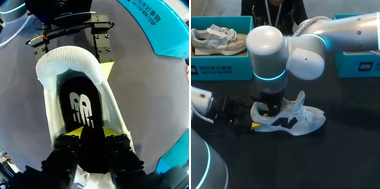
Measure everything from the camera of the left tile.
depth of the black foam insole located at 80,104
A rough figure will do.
11 cm.
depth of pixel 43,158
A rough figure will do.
14 cm.
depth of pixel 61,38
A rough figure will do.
15 cm.
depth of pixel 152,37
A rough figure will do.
16 cm.
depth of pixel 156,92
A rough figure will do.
18 cm.
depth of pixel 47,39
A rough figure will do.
9 cm.
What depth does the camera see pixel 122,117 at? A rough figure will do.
17 cm.
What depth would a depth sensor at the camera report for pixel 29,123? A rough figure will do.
14 cm.
